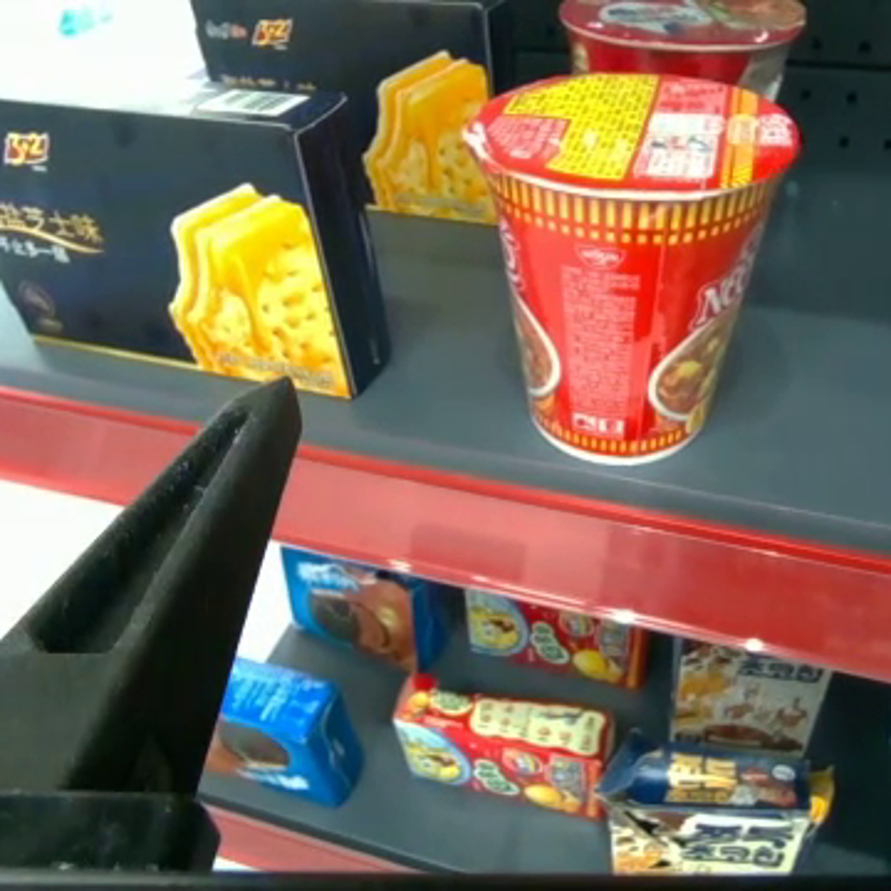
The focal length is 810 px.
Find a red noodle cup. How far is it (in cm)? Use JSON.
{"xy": [634, 162], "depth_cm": 20.6}
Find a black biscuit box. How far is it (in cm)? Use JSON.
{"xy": [167, 211], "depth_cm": 26.3}
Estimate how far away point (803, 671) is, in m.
0.533
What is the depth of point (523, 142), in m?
0.217
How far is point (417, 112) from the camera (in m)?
0.367
